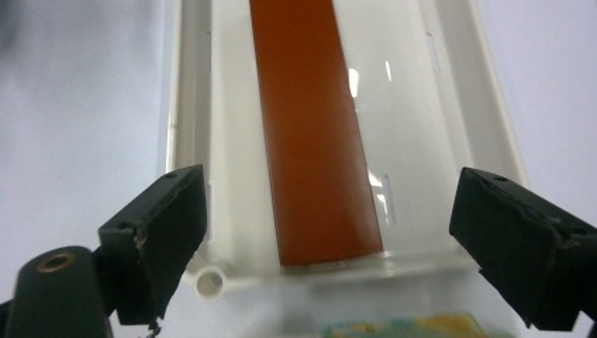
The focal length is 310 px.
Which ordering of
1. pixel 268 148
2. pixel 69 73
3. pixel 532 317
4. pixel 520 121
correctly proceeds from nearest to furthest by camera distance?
1. pixel 532 317
2. pixel 268 148
3. pixel 69 73
4. pixel 520 121

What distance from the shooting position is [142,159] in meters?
0.199

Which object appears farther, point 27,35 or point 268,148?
point 27,35

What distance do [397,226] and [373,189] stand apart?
28 mm

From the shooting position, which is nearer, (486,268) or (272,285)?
(486,268)

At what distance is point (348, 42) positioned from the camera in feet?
0.777

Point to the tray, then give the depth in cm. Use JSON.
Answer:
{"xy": [190, 106], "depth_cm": 19.4}

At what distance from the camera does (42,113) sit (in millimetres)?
200

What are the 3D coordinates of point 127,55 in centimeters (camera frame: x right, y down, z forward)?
(-12.1, -8.0, 21.6)

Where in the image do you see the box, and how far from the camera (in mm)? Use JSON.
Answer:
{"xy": [314, 141], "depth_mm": 151}

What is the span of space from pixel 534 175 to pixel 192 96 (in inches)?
9.95

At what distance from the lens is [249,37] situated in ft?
0.751

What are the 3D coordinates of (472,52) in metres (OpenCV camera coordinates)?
(0.121, -0.081, 0.212)

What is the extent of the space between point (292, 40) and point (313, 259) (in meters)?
0.115

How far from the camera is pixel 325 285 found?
0.192m

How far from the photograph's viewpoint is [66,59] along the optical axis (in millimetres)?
211

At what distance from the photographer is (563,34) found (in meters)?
0.263

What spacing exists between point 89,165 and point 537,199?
226 millimetres

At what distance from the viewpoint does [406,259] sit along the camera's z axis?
19.5 centimetres
